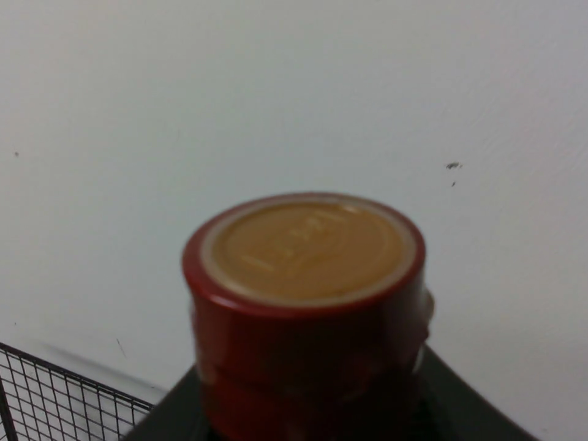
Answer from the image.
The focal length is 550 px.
The distance from the camera to the spot at (388, 117) is 229 millimeters.
From the viewpoint, the spot at (100, 241) is farther than the spot at (452, 376) by approximately 239 millimeters.
The camera sees the spot at (211, 43) at a depth of 242 millimeters.
